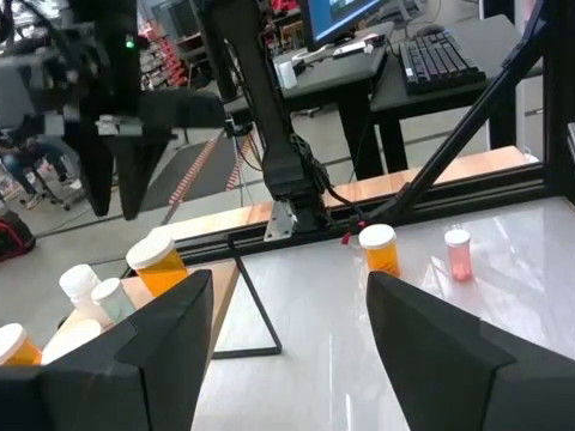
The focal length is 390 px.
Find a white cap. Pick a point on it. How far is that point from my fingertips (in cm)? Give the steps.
Where the fingertips would meet: pixel (292, 287), depth ≈ 11.0 cm
White cap: pixel (376, 235), depth ≈ 50.5 cm
Ahead = object depth - fingertip depth = 50.5 - 11.0 = 39.5 cm
Right of the fingertips ≈ 14.6 cm
Down from the fingertips ≈ 0.2 cm
Distance = sqrt(ahead^2 + right^2 + down^2) = sqrt(39.5^2 + 14.6^2 + 0.2^2) = 42.1 cm
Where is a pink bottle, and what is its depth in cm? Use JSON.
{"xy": [457, 237], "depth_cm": 45.7}
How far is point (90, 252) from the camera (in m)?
2.979
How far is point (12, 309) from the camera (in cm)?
265.8
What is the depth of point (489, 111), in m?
0.504
